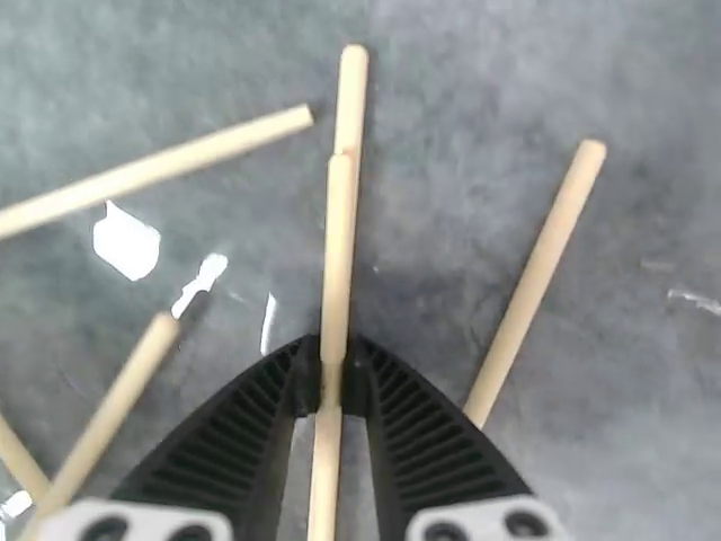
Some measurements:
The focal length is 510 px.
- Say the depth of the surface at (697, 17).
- It's roughly 10.2 cm from the lens.
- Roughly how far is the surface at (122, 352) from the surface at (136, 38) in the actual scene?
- Roughly 7.2 cm.
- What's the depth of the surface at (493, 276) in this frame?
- It's about 11.6 cm away.
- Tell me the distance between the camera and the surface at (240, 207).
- Somewhere near 11.5 cm.
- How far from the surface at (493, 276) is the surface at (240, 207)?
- Just about 6.0 cm.
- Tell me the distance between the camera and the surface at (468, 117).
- 10.9 cm, roughly.
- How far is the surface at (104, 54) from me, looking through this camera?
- I'd estimate 10.9 cm.
